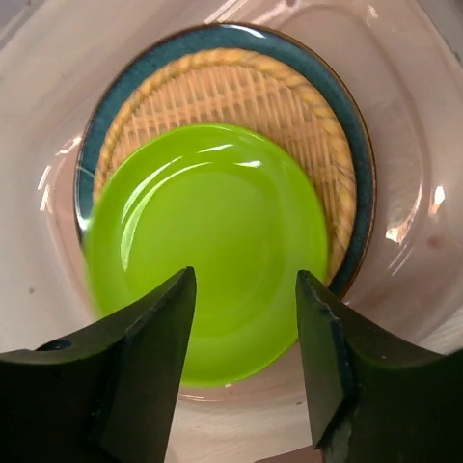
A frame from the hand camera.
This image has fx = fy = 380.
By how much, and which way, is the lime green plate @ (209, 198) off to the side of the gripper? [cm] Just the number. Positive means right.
-2.5
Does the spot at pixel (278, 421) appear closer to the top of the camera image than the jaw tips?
no
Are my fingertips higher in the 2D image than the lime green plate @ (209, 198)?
no
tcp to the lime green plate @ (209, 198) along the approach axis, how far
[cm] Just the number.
8.0
